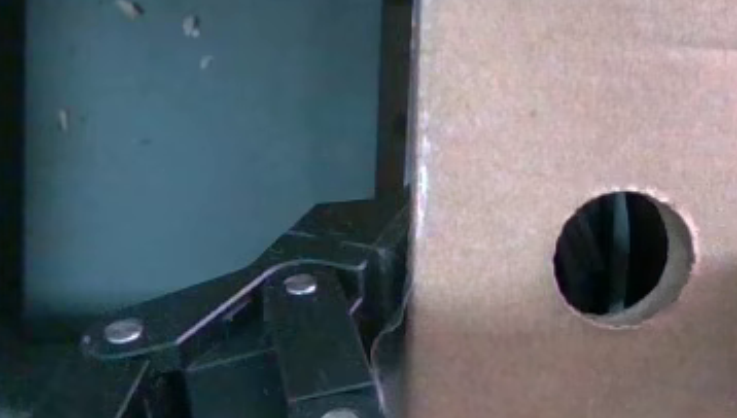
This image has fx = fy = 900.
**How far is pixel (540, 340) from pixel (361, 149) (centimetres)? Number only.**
33.5

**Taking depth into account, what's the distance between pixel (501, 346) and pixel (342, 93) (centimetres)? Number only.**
33.3

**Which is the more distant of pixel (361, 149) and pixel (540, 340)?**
pixel (361, 149)

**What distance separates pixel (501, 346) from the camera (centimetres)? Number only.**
12.9

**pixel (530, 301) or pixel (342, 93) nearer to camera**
pixel (530, 301)

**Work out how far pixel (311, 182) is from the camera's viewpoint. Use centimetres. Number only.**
46.1

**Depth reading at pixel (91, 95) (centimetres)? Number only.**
44.6

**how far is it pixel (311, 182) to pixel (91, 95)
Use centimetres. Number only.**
11.0

